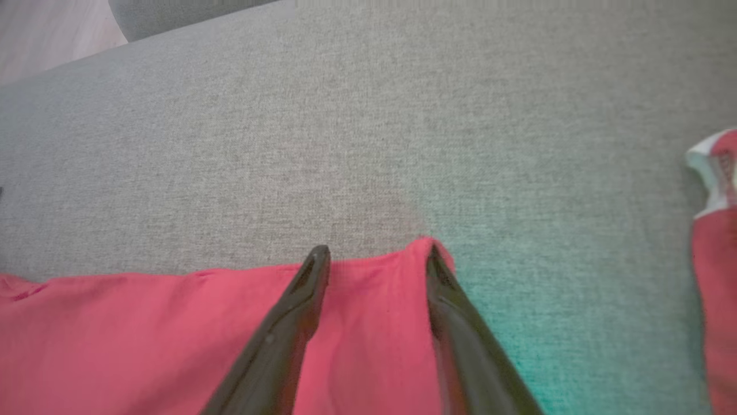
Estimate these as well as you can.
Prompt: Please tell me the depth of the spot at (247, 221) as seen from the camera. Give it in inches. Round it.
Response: 5 inches

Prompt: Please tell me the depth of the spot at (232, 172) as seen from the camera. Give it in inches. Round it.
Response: 5 inches

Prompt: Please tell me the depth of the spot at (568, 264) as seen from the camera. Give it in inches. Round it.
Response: 4 inches

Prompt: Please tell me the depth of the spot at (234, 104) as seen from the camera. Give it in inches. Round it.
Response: 6 inches

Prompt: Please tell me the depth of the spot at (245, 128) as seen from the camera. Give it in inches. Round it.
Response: 6 inches

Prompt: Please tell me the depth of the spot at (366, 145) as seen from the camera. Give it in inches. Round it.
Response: 5 inches

